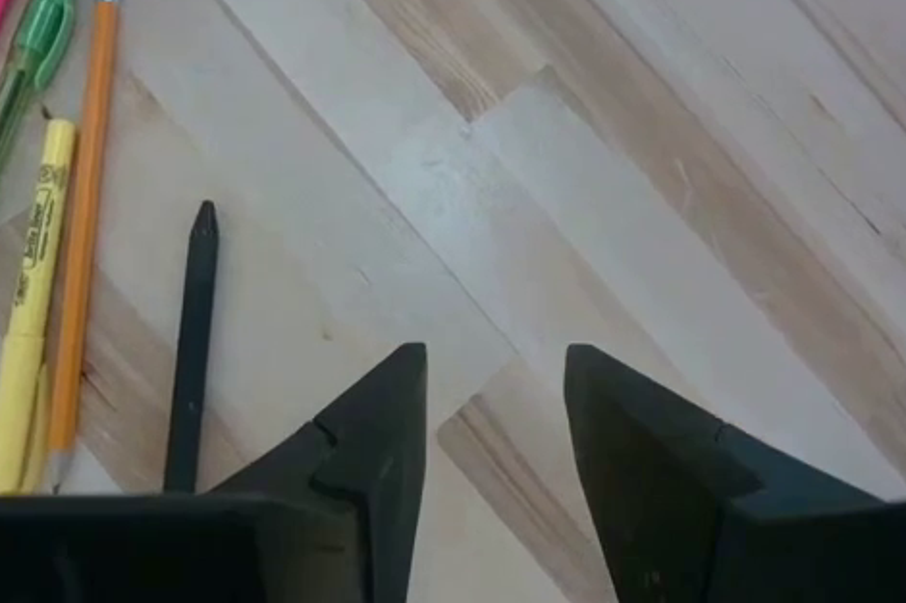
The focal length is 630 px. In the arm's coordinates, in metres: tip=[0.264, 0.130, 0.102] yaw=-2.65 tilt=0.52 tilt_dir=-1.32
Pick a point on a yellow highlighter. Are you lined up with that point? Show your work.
Yellow highlighter: at (10, 471)
Spot straight below the gripper: (421, 355)
Gap right in the image: about -0.132 m
Gap up in the image: about -0.036 m
Image right, in the arm's axes = (cos(yaw), sin(yaw)) = (cos(-2.65), sin(-2.65)) = (-0.882, -0.472)
Image up, in the arm's axes = (-sin(yaw), cos(yaw)) = (0.472, -0.882)
Move = gap right * image right + gap up * image up = -0.132 * (-0.882, -0.472) + (-0.036) * (0.472, -0.882) = (0.099, 0.094) m
Target = tip + move = (0.264, 0.130) + (0.099, 0.094) = (0.363, 0.224) m
Length of the move = sqrt(0.099^2 + 0.094^2) = 0.137 m
Lined up (within 0.02 m)? 0.137 >= 0.02, so no
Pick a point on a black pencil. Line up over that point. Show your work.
Black pencil: at (203, 235)
Spot straight below the gripper: (421, 355)
Gap right in the image: about -0.078 m
Gap up in the image: about 0.042 m
Image right, in the arm's axes = (cos(yaw), sin(yaw)) = (cos(-2.65), sin(-2.65)) = (-0.882, -0.472)
Image up, in the arm's axes = (-sin(yaw), cos(yaw)) = (0.472, -0.882)
Move = gap right * image right + gap up * image up = -0.078 * (-0.882, -0.472) + 0.042 * (0.472, -0.882) = (0.089, 0.000) m
Target = tip + move = (0.264, 0.130) + (0.089, 0.000) = (0.353, 0.130) m
Length of the move = sqrt(0.089^2 + 0.000^2) = 0.089 m
Lined up before the move (within 0.02 m)? 0.089 >= 0.02, so no
